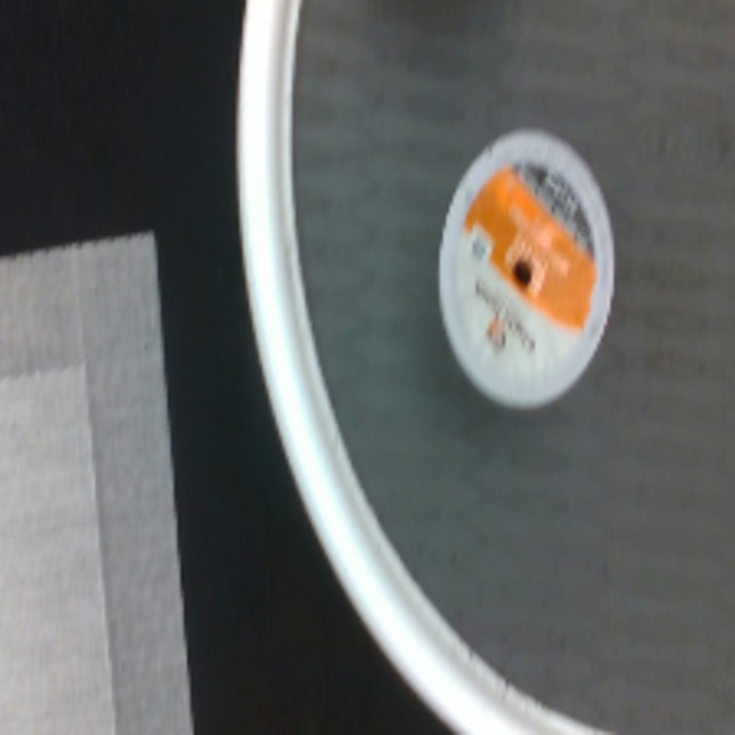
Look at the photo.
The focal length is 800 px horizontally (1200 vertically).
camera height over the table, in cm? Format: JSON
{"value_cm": 45}

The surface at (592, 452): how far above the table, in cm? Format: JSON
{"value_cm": 17}

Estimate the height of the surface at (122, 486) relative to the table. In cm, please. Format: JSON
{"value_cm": 0}

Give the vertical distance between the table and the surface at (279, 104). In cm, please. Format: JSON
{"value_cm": 18}

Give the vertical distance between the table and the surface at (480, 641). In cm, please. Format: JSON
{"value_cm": 17}

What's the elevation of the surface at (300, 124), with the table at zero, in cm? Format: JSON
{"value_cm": 18}

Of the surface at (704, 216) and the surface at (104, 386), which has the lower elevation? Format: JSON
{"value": "surface at (104, 386)"}

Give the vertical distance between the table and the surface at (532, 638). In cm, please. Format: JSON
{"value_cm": 17}

